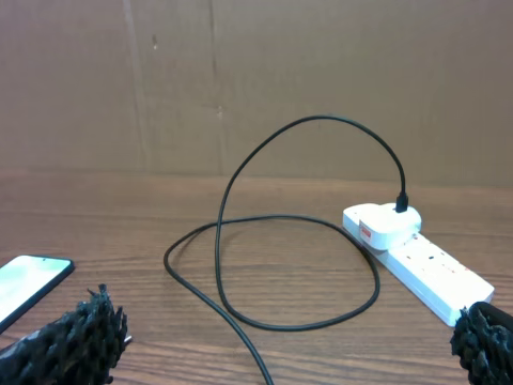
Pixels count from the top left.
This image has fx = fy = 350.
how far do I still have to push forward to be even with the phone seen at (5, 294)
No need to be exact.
Something like 20 centimeters.
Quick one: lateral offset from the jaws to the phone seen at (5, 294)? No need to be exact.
Close to 30 centimeters left.
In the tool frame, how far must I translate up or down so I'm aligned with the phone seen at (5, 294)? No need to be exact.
Go 17 centimeters down.
